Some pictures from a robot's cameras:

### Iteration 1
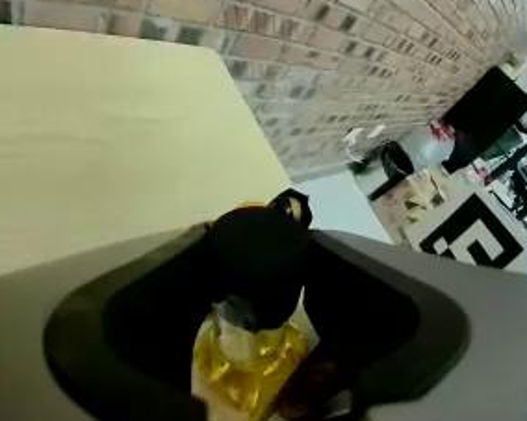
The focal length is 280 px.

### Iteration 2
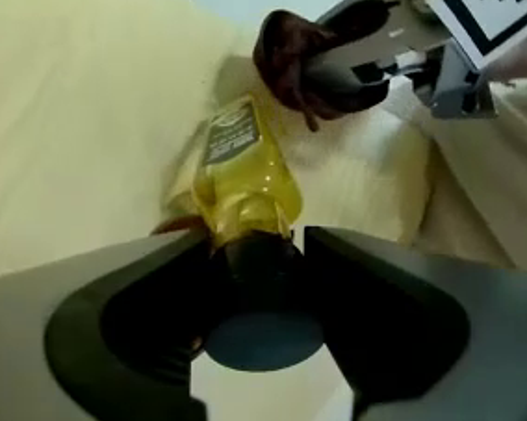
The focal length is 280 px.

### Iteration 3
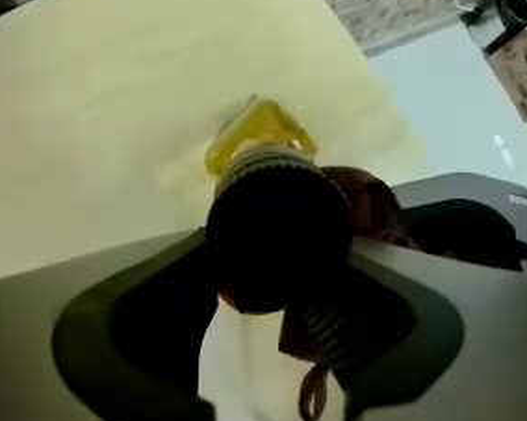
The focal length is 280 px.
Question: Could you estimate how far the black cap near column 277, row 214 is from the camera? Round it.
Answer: 8 centimetres.

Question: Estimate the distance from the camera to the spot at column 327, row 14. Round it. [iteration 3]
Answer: 27 centimetres.

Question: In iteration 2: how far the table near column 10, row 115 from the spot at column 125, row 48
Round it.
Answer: 14 centimetres.

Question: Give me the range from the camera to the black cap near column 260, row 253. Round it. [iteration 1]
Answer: 10 centimetres.

